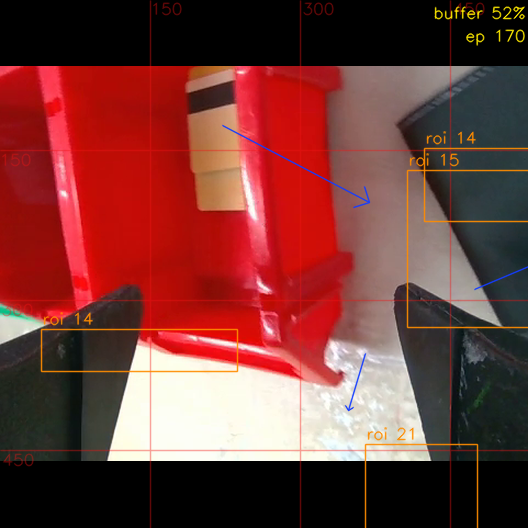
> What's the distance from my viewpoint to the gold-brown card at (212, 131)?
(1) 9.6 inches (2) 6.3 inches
(1) 9.6 inches
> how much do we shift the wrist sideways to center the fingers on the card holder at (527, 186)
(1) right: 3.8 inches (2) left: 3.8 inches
(1) right: 3.8 inches
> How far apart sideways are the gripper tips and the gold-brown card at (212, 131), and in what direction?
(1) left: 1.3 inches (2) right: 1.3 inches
(1) left: 1.3 inches
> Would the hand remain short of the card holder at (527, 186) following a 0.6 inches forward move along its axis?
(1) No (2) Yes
(2) Yes
